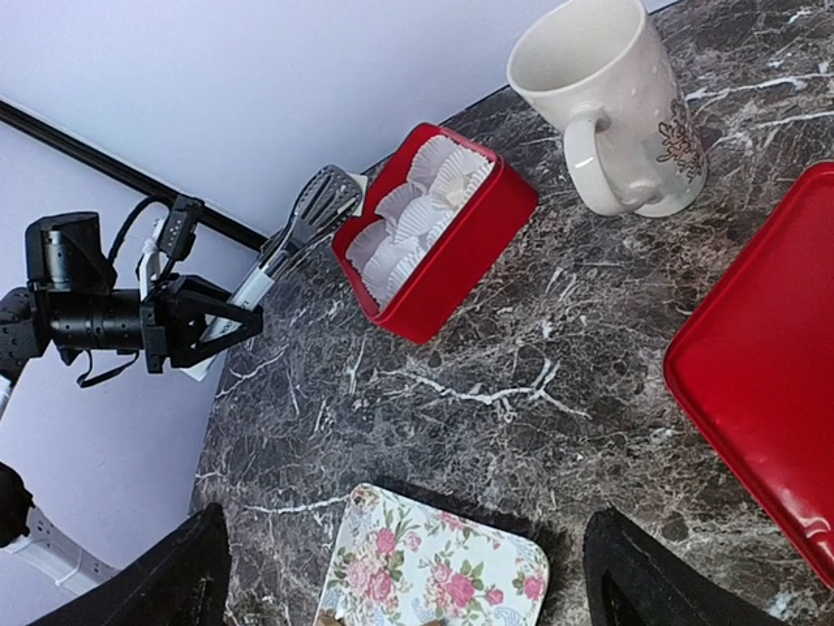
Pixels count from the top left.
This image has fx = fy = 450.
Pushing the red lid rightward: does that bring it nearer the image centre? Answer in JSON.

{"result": "no"}

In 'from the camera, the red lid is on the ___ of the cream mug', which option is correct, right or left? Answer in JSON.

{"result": "right"}

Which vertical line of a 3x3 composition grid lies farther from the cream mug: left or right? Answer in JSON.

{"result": "left"}

